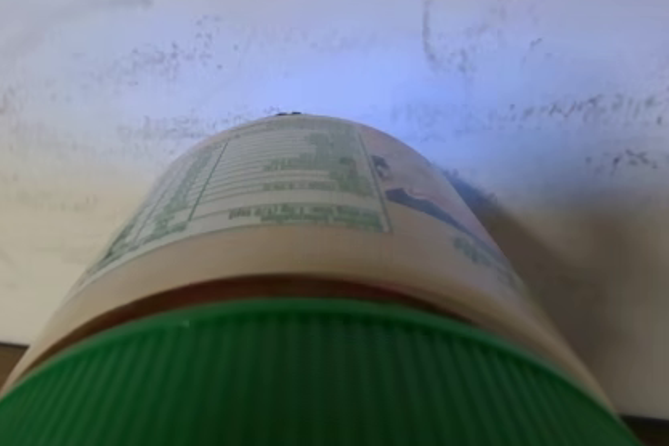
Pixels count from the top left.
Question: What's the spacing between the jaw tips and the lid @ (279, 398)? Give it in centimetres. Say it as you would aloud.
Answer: Five centimetres.

